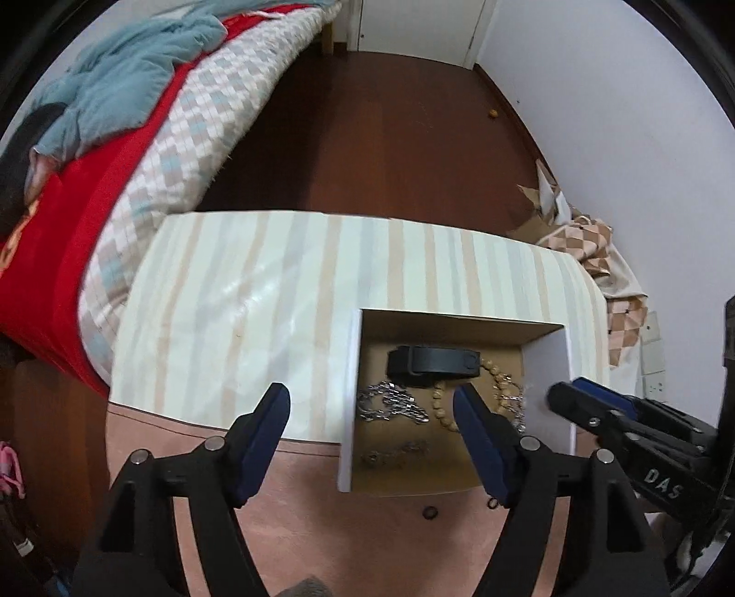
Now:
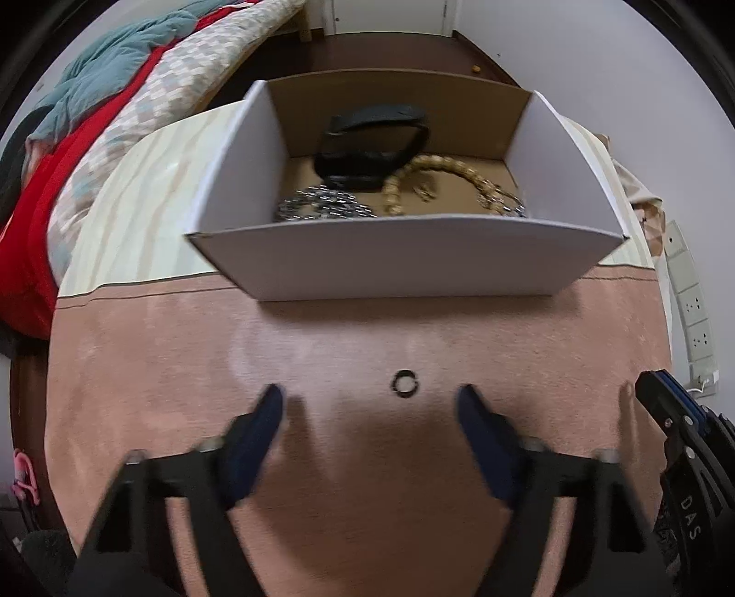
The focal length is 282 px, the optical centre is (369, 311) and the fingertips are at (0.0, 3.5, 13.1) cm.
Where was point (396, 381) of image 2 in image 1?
[425, 511]
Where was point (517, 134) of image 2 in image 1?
[536, 342]
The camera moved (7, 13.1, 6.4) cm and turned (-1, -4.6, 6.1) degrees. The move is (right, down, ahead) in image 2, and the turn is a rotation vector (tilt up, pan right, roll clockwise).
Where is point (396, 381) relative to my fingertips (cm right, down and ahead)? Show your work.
Same point in image 1: (425, 511)
Lens distortion: too large to triangulate
Depth by eye ≈ 13.1 cm
Right of the camera = (x - centre x) × depth / focal length = (396 - 369) × 13.1 / 282 = 1.3 cm
Down from the camera = (y - centre y) × depth / focal length = (381 - 311) × 13.1 / 282 = 3.3 cm
From the fingertips = (right, down, depth) - fingertips = (1.3, 3.3, 13.1) - (0.0, 3.5, 13.1) = (1.3, -0.2, 0.0) cm
Between the fingers? yes
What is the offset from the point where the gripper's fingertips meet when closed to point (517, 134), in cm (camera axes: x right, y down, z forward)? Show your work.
Same point in image 1: (536, 342)
Lens distortion: too large to triangulate
Depth by eye ≈ 14.8 cm
Right of the camera ≈ 10.4 cm
Down from the camera ≈ -12.4 cm
From the fingertips = (right, down, depth) - fingertips = (10.4, -12.4, 14.8) - (0.0, 3.5, 13.1) = (10.4, -15.9, 1.7) cm
Between the fingers? no
